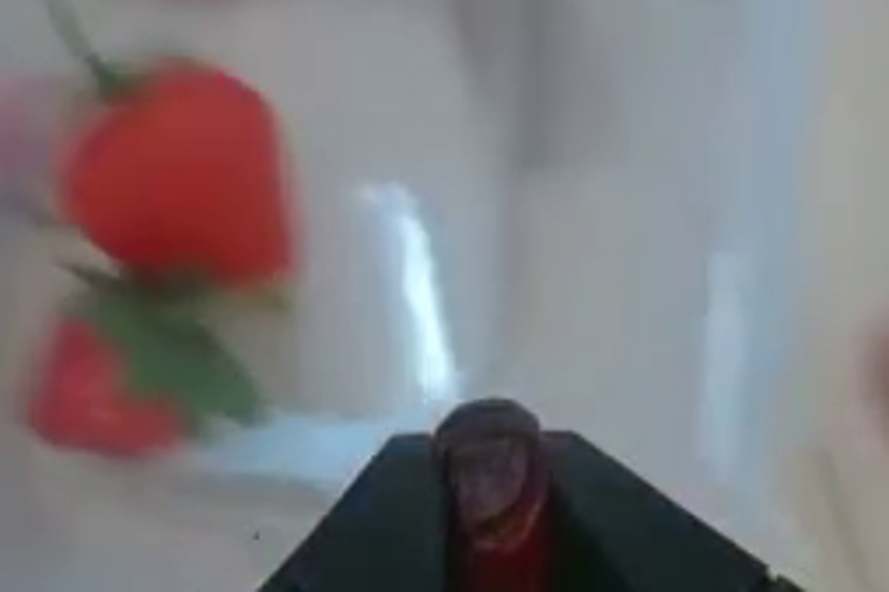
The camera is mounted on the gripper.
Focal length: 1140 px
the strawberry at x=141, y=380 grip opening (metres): 0.04
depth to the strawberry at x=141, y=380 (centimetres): 19
